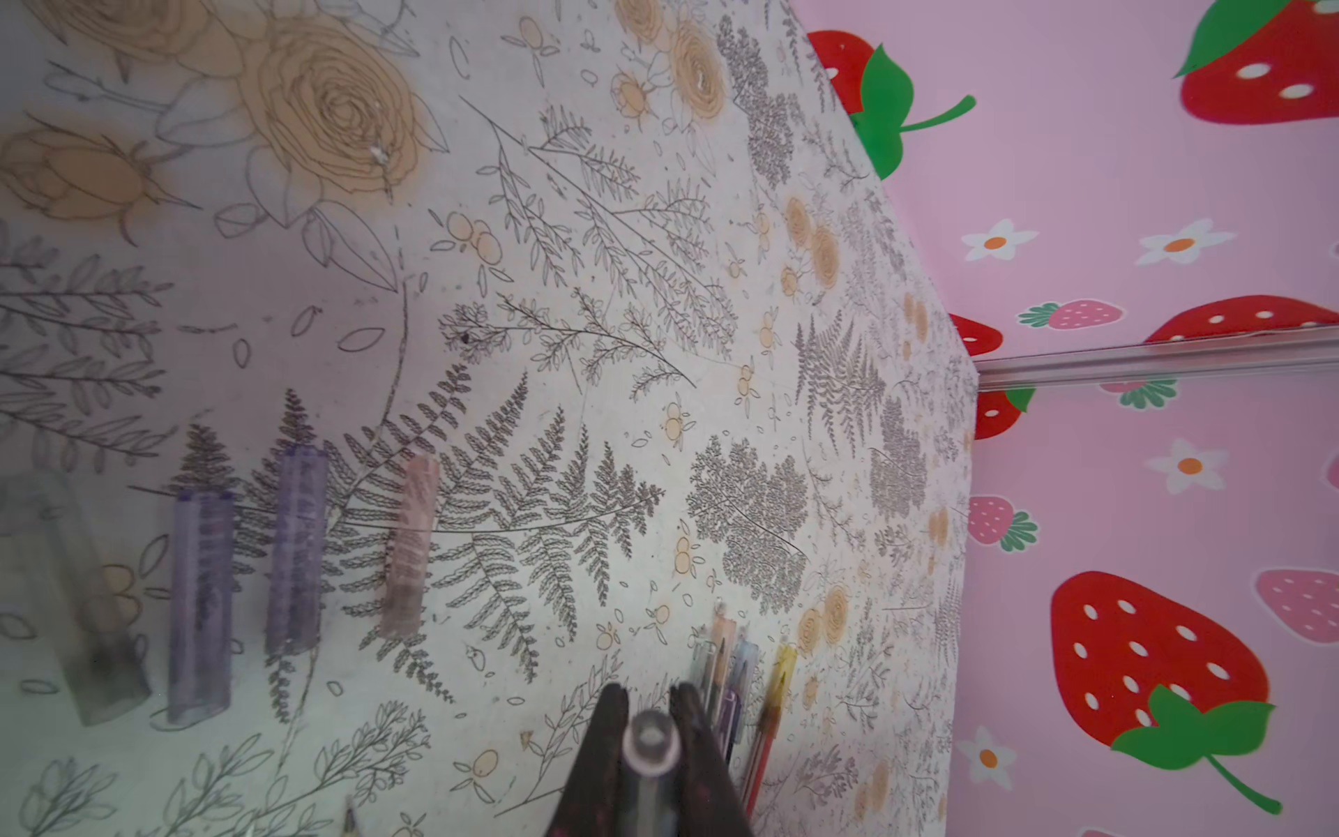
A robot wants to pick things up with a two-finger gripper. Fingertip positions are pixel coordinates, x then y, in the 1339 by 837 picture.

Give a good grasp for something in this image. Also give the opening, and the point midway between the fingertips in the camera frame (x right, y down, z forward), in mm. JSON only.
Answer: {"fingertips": [[675, 676], [763, 668]], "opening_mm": 76, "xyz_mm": [37, 114, 241]}

